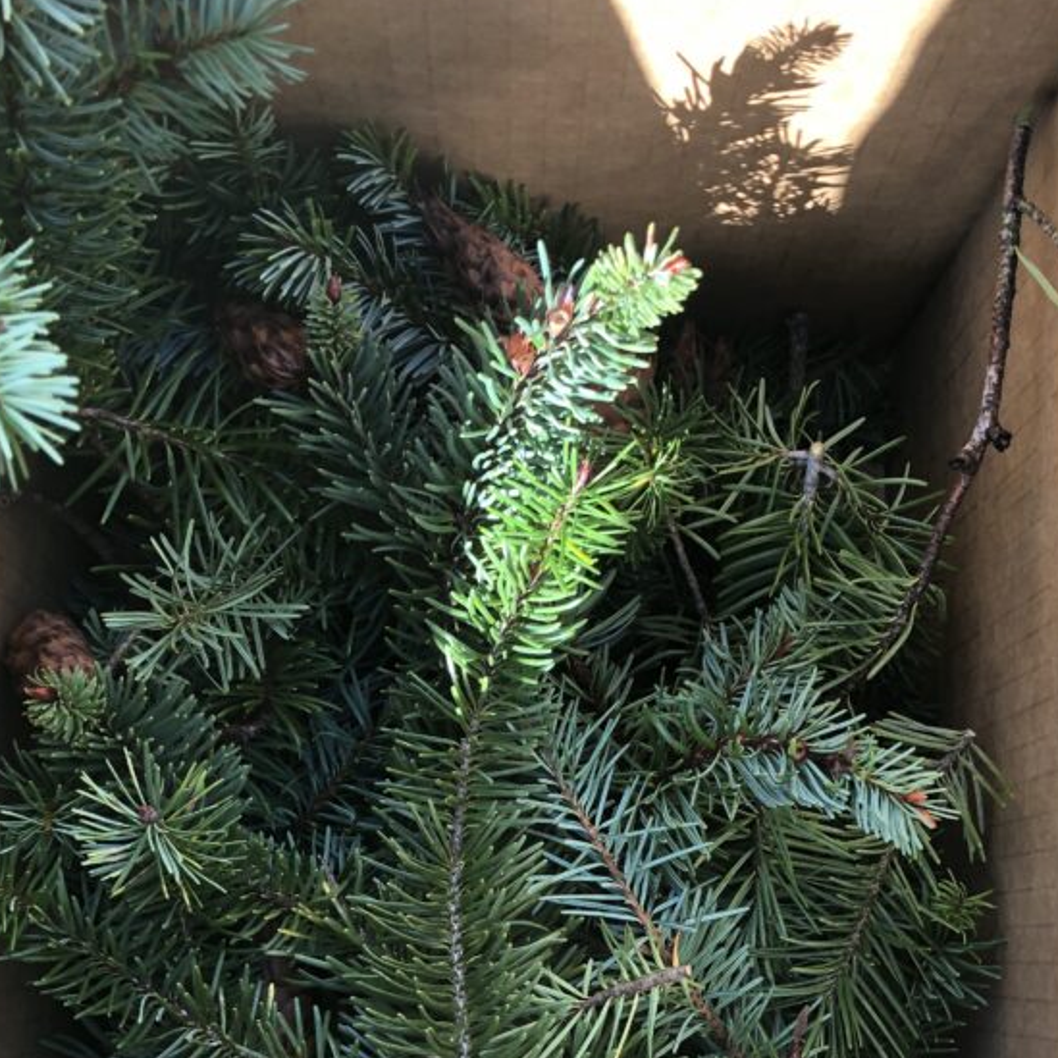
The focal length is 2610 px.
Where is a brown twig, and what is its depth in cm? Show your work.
Position in the image: (987, 407)
Edges: (845, 696), (1030, 120)
Size in the image = √((1030 − 845)² + (696 − 120)²) = 605 px
True size ≈ 21.3 cm
Distance = focal length × true size / size in the image = 2610 × 21.3 / 605 = 91.9 cm
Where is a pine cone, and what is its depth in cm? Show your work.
Position in the image: (480, 261)
Edges: (423, 205), (530, 303)
Size in the image = √((530 − 423)² + (303 − 205)²) = 145 px
True size ≈ 5.0 cm
Distance = focal length × true size / size in the image = 2610 × 5.0 / 145 = 90.0 cm
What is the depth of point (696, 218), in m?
0.985
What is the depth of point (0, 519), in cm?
91.0
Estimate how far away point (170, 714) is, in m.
0.846
